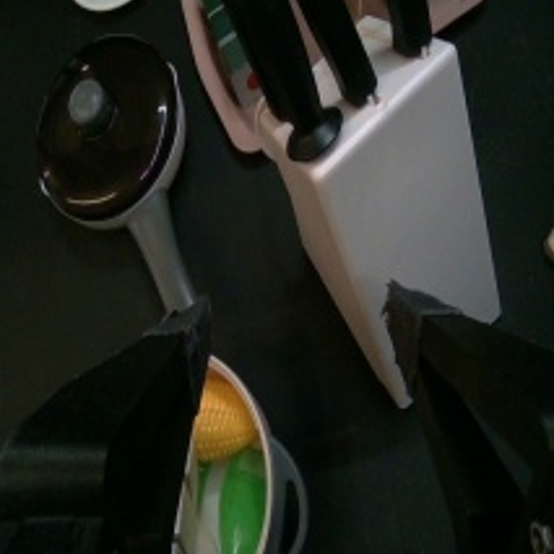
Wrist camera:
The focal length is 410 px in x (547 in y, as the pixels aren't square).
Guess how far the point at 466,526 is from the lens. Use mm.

Estimated at 101 millimeters.

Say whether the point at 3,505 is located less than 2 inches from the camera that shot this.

no

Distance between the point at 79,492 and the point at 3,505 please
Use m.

Around 0.013 meters, point to point.

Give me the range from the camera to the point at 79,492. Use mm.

I'd say 71 millimeters.

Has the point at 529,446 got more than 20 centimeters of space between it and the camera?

no

